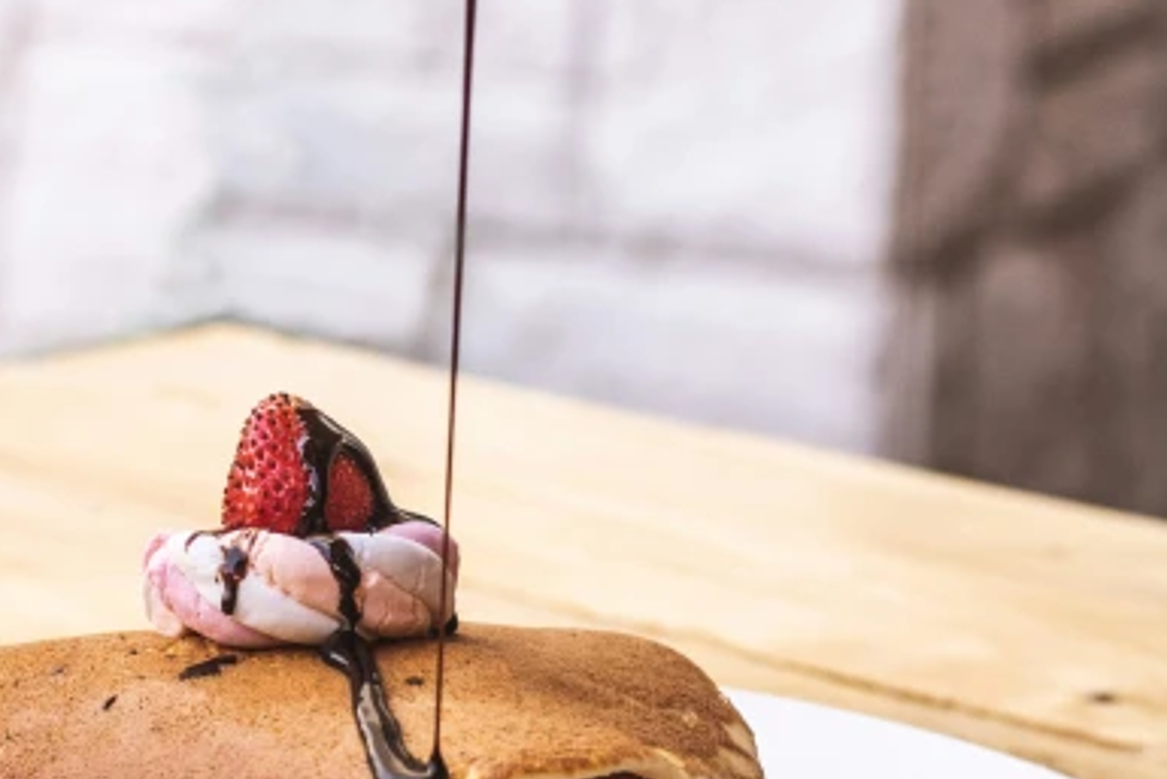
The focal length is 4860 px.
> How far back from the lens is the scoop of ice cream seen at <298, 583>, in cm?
approximately 75.4 cm
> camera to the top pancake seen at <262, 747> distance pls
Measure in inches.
approximately 28.3 in
